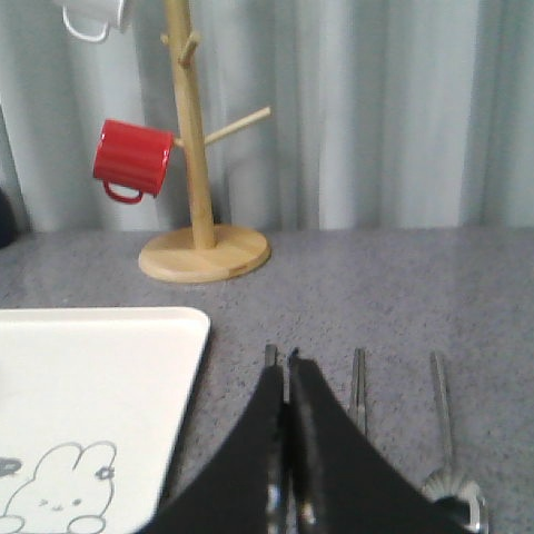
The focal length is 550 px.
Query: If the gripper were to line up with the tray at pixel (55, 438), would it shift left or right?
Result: left
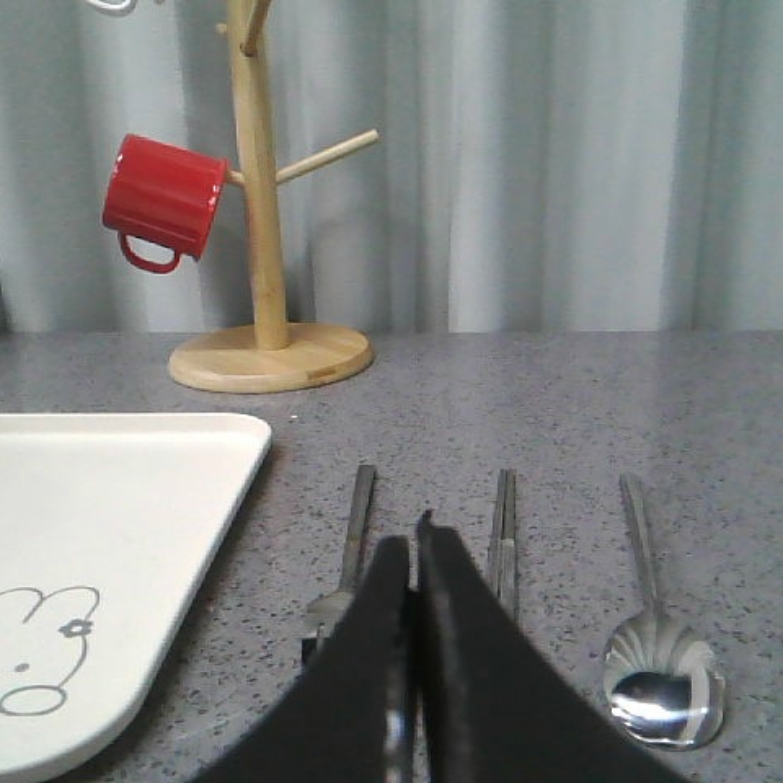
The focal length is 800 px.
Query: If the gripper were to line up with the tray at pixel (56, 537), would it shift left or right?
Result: left
